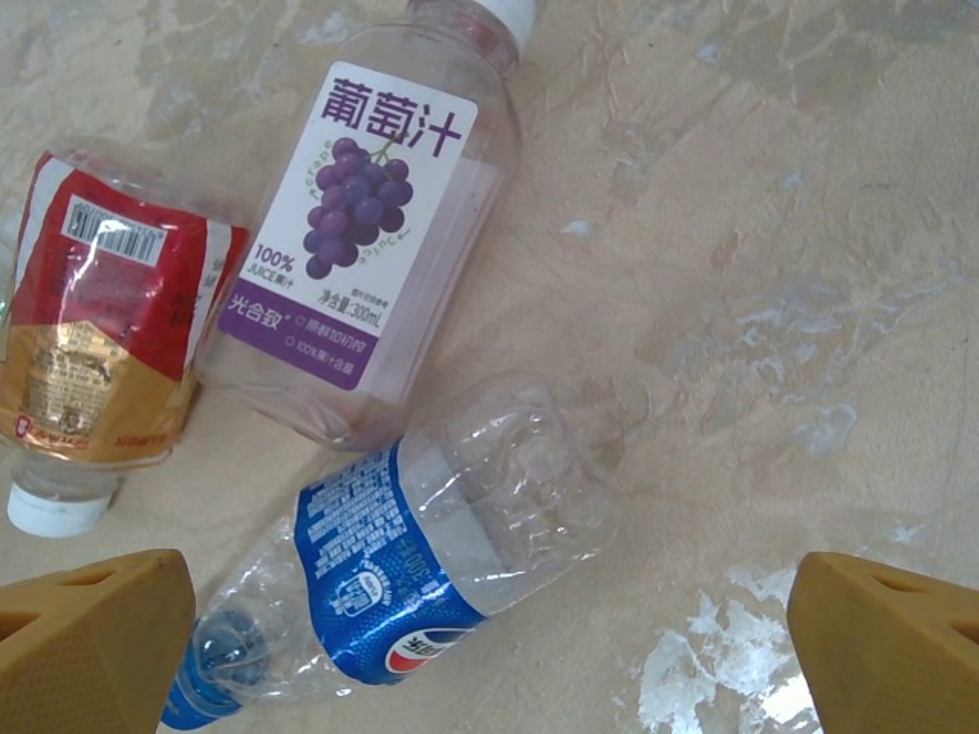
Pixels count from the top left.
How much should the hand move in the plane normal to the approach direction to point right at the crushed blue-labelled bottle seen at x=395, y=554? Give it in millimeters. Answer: Left by 25 mm / down by 44 mm.
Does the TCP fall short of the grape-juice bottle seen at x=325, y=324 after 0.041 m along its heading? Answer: Yes.
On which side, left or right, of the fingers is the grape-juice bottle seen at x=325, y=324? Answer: Left.
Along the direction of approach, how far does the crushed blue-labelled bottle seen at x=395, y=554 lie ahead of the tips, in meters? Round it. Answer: 0.05 m.
